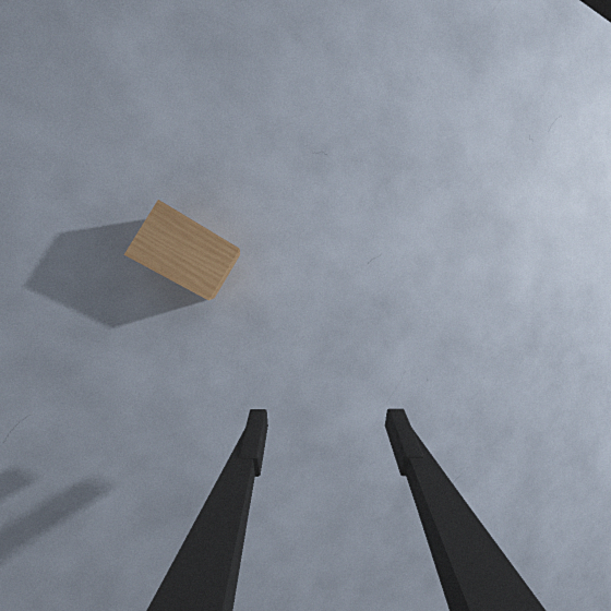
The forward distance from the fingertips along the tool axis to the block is 6.0 centimetres.
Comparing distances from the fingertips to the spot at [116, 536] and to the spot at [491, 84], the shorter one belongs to the spot at [116, 536].
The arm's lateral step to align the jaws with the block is 8.7 centimetres to the left.
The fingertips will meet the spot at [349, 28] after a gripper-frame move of 2.4 centimetres to the right, 22.8 centimetres up and 18.5 centimetres forward.
